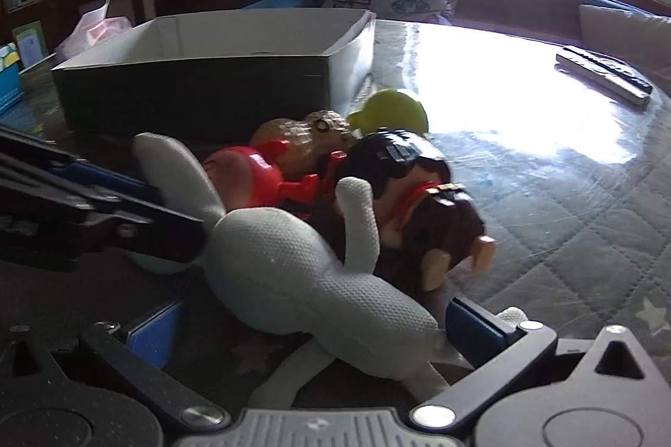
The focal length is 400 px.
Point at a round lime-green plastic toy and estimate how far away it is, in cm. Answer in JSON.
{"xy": [392, 107], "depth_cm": 24.7}
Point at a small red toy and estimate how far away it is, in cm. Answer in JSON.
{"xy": [245, 175], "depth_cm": 18.9}
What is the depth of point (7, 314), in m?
0.172
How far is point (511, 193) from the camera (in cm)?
24.0
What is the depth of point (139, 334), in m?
0.089
